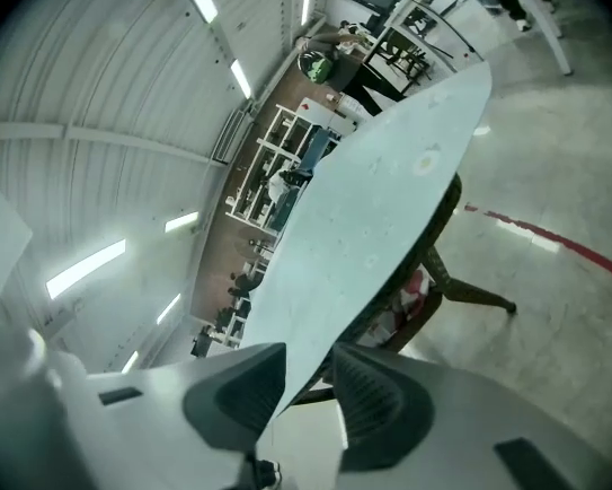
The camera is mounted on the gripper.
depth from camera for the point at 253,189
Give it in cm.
427 cm
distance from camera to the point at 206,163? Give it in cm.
367 cm
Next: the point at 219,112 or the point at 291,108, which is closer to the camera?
the point at 219,112
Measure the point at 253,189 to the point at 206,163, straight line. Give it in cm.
133 cm
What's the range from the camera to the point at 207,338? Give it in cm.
257 cm
